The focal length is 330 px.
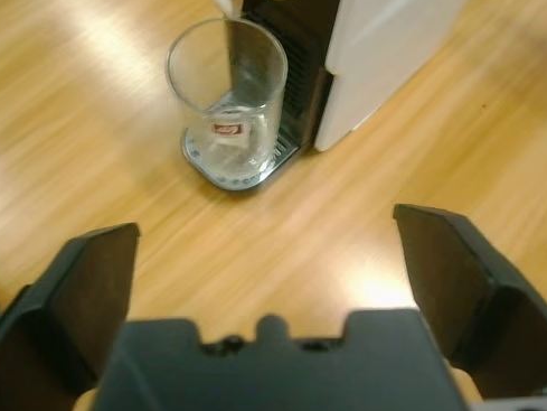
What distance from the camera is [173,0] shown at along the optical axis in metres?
0.381

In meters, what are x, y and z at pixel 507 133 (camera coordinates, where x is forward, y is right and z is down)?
(0.343, 0.229, -0.069)

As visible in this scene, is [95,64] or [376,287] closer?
[376,287]

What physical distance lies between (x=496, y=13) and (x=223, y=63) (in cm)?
34.1

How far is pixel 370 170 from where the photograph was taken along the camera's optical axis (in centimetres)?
31.6

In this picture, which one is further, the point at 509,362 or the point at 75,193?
the point at 75,193

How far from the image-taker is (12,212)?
0.907 feet

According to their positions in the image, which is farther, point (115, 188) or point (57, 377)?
point (115, 188)

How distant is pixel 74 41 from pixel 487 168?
1.391 ft

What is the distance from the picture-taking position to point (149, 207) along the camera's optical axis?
0.287m

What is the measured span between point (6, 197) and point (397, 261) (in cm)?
34.1

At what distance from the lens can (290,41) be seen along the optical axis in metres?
0.214

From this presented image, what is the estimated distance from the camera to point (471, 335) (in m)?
0.079

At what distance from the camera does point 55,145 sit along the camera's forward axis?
304 mm

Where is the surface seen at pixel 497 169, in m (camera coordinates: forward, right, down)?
(0.326, 0.211, -0.033)

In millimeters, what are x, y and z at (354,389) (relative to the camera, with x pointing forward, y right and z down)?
(43, 11, 25)

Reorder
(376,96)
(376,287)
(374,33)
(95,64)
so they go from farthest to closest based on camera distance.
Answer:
(95,64)
(376,96)
(376,287)
(374,33)

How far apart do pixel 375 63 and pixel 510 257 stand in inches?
7.98

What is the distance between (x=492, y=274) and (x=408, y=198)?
0.246m

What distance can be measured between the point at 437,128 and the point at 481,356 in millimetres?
303

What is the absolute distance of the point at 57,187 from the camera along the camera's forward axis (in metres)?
0.288

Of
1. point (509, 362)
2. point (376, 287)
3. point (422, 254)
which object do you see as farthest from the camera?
point (376, 287)

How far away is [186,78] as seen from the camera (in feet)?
0.768
